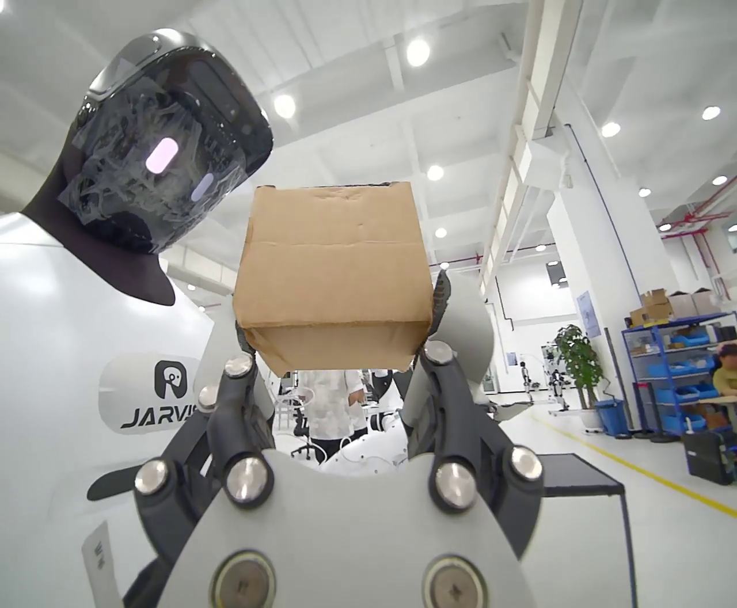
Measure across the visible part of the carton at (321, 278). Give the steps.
Physical size ≈ 7.3 cm
Edge pixels: (236, 282), (430, 275)
Size in pixels = √((430 − 236)² + (282 − 275)²) = 194 px
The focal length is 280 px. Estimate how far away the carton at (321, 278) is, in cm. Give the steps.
Depth = focal length × physical size / size in pixels = 280 × 7.3 / 194 = 10.5 cm
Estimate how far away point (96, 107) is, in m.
0.24
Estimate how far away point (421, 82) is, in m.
3.79
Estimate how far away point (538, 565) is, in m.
0.68
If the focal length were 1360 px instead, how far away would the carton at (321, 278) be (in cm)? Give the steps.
Depth = focal length × physical size / size in pixels = 1360 × 7.3 / 194 = 51.2 cm
